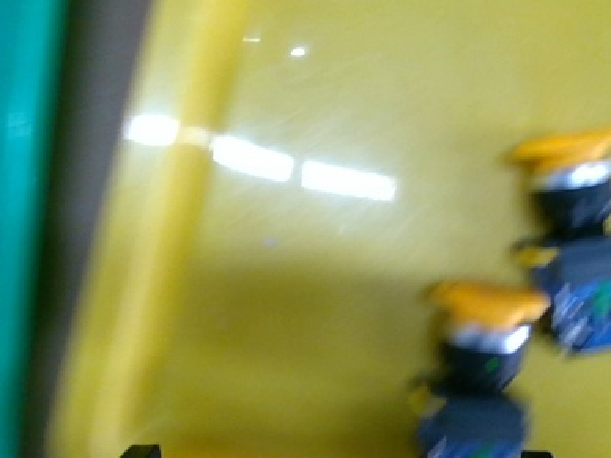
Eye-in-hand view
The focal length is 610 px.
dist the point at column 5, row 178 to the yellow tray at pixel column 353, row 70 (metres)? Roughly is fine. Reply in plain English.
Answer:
A straight line from the point at column 5, row 178 to the yellow tray at pixel column 353, row 70 would be 0.12m long.
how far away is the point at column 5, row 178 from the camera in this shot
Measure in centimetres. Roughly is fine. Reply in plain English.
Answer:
From the lens, the point at column 5, row 178 is about 22cm away.
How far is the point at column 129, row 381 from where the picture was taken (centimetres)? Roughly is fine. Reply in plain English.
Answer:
The z-distance from the camera to the point at column 129, row 381 is 20cm.
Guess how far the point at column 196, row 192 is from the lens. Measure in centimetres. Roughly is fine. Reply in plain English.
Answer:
Looking through the camera, the point at column 196, row 192 is about 22cm away.
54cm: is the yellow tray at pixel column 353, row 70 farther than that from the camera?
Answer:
no
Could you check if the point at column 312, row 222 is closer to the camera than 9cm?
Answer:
no
